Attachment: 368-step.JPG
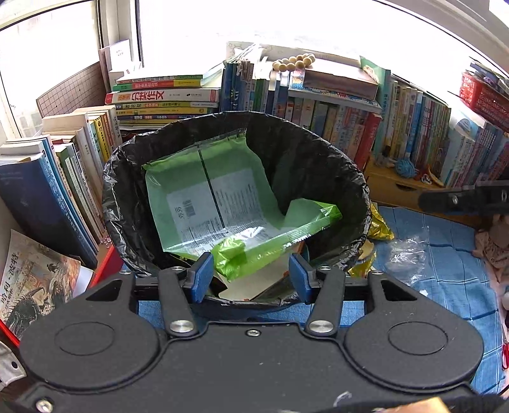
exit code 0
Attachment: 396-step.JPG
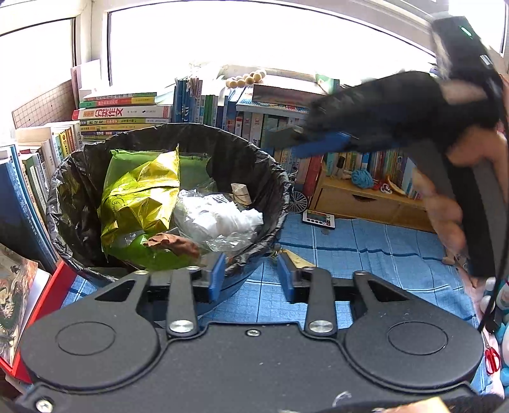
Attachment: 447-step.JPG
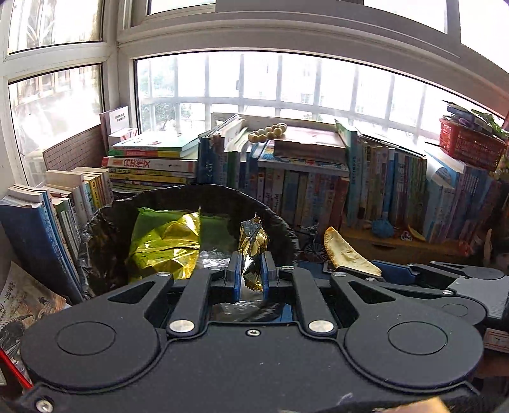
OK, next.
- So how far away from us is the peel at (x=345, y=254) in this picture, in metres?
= 0.231
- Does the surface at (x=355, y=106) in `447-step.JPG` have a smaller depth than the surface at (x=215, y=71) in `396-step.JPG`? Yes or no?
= No
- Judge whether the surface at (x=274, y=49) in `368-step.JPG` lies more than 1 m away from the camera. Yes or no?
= No
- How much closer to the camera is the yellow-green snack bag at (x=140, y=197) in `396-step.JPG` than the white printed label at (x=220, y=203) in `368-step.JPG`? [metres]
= 0.113
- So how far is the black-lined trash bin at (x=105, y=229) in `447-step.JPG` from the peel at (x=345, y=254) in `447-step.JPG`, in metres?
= 0.334
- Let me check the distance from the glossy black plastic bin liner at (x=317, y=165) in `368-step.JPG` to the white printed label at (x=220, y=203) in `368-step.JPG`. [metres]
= 0.153
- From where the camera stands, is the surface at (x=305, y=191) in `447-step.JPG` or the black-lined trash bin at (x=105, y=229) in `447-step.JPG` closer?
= black-lined trash bin at (x=105, y=229) in `447-step.JPG`
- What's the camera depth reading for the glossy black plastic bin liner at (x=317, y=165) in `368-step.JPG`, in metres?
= 0.302
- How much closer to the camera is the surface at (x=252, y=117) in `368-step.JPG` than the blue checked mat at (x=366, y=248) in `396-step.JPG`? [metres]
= 0.180
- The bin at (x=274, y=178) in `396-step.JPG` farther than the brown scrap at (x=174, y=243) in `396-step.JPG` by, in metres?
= 0.055
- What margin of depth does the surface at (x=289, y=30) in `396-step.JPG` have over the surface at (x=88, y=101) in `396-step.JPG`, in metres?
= 0.122
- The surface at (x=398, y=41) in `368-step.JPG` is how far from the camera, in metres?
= 0.489
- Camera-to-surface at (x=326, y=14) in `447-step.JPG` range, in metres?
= 0.437
